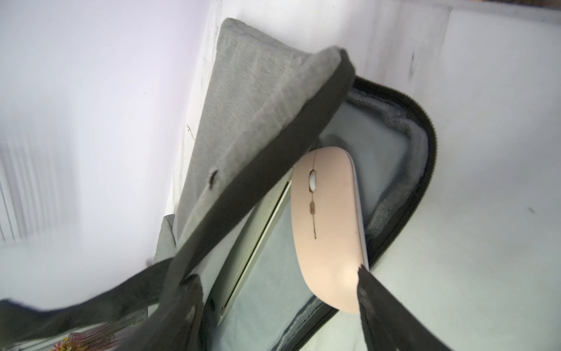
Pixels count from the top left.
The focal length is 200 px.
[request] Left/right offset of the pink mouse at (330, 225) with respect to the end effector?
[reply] 1.4 inches to the right
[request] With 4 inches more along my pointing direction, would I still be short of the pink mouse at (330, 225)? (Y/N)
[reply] N
